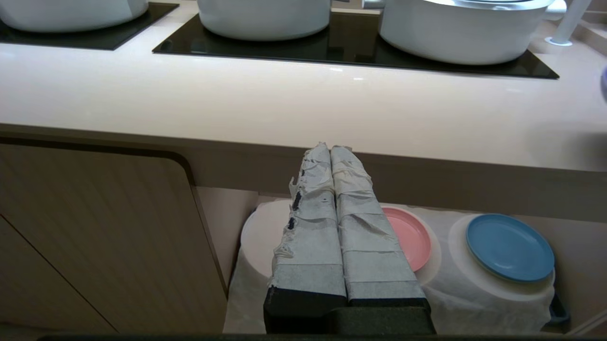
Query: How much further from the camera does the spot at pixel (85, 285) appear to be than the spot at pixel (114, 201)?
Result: 0.238 m.
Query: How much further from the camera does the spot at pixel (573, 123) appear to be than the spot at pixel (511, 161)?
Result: 0.068 m.
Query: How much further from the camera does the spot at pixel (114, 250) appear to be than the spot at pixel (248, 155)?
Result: 0.201 m.
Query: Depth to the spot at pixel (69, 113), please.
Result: 0.439 m.
